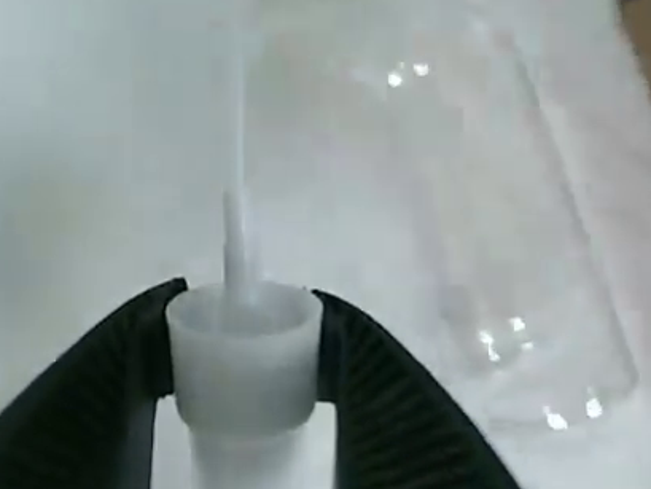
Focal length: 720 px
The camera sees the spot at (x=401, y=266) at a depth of 20.1 cm.
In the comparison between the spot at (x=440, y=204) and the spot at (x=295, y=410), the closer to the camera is the spot at (x=295, y=410).
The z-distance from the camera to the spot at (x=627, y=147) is 21.1 cm.
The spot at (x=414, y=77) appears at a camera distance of 20.3 cm.
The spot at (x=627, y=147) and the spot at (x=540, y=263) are 4.2 cm apart.
